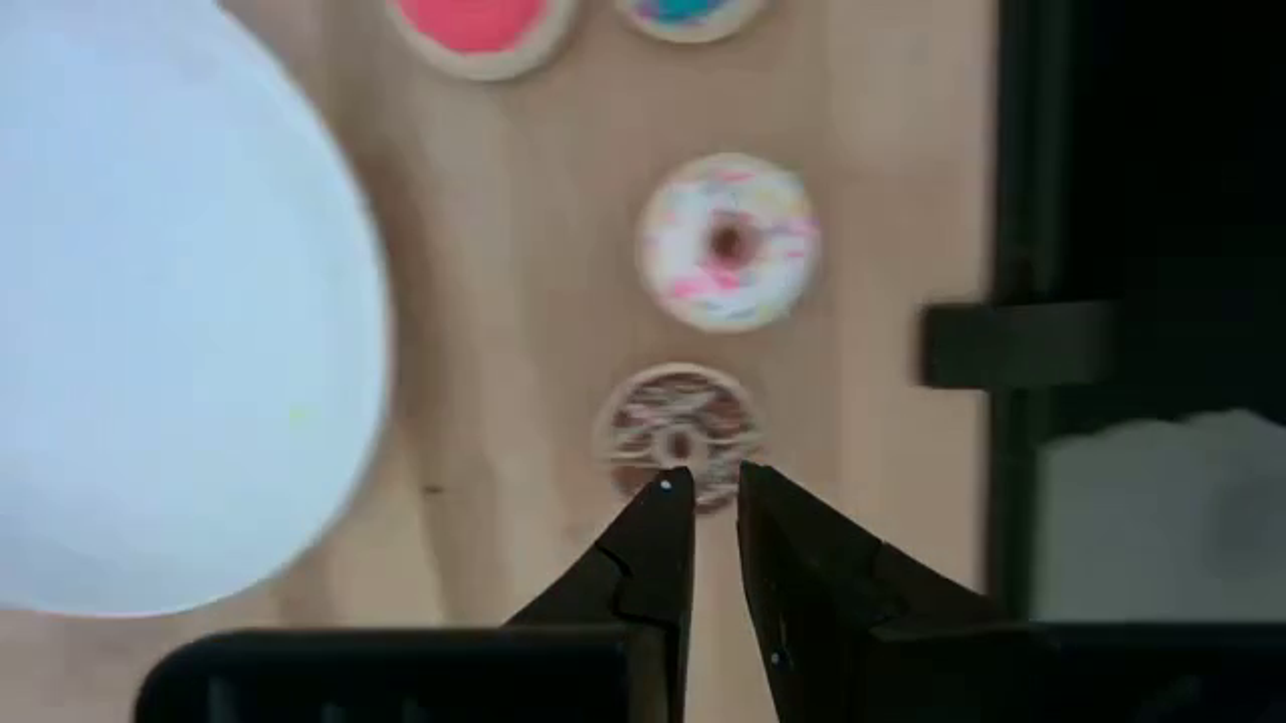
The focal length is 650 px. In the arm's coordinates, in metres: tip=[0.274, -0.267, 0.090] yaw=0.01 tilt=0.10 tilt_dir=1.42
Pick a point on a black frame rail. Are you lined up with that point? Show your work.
Black frame rail: pixel (1035, 302)
Spot straight below the gripper: (678, 352)
Offset right in the image ≈ 0.107 m
Offset up in the image ≈ 0.015 m
Image right, in the arm's axes = (cos(yaw), sin(yaw)) = (cos(0.01), sin(0.01)) = (1.000, 0.010)
Image up, in the arm's axes = (-sin(yaw), cos(yaw)) = (-0.010, 1.000)
Move = offset right × image right + offset up × image up = 0.107 × (1.000, 0.010) + 0.015 × (-0.010, 1.000) = (0.107, 0.016) m
Target = tip + move = (0.274, -0.267) + (0.107, 0.016) = (0.381, -0.251) m
Distance to move = √(0.107² + 0.016²) = 0.108 m
Lined up (within 0.02 m)? 0.108 ≥ 0.02, so no
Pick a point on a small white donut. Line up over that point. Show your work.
Small white donut: pixel (728, 239)
Spot straight below the gripper: (678, 352)
Offset right in the image ≈ 0.014 m
Offset up in the image ≈ 0.034 m
Image right, in the arm's axes = (cos(yaw), sin(yaw)) = (cos(0.01), sin(0.01)) = (1.000, 0.010)
Image up, in the arm's axes = (-sin(yaw), cos(yaw)) = (-0.010, 1.000)
Move = offset right × image right + offset up × image up = 0.014 × (1.000, 0.010) + 0.034 × (-0.010, 1.000) = (0.014, 0.034) m
Target = tip + move = (0.274, -0.267) + (0.014, 0.034) = (0.288, -0.233) m
Distance to move = √(0.014² + 0.034²) = 0.037 m
Already lined up (within 0.02 m)? 0.037 ≥ 0.02, so no
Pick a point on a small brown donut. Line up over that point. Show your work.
Small brown donut: pixel (680, 420)
Spot straight below the gripper: (678, 352)
Offset right in the image ≈ 0.001 m
Offset up in the image ≈ -0.023 m
Image right, in the arm's axes = (cos(yaw), sin(yaw)) = (cos(0.01), sin(0.01)) = (1.000, 0.010)
Image up, in the arm's axes = (-sin(yaw), cos(yaw)) = (-0.010, 1.000)
Move = offset right × image right + offset up × image up = 0.001 × (1.000, 0.010) + (-0.023) × (-0.010, 1.000) = (0.001, -0.023) m
Target = tip + move = (0.274, -0.267) + (0.001, -0.023) = (0.275, -0.290) m
Distance to move = √(0.001² + (-0.023)²) = 0.023 m
Already lined up (within 0.02 m)? 0.023 ≥ 0.02, so no
